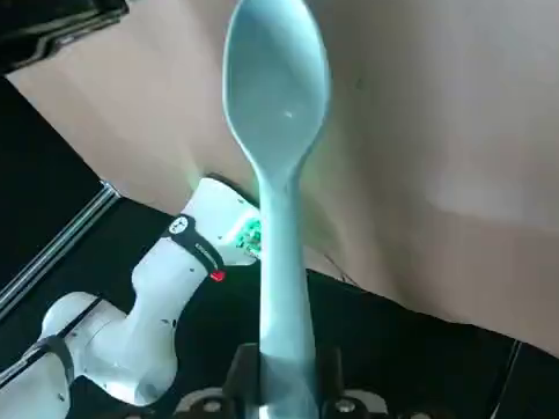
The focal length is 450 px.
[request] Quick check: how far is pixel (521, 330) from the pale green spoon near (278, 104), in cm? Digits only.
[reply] 67.3
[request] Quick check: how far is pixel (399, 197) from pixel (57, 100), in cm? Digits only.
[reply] 87.8
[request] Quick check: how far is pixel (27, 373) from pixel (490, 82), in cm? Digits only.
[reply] 67.9
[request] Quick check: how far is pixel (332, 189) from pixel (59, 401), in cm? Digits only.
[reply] 49.1
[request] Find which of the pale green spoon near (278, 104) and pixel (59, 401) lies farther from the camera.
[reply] pixel (59, 401)
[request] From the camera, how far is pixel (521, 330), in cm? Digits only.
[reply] 65.9
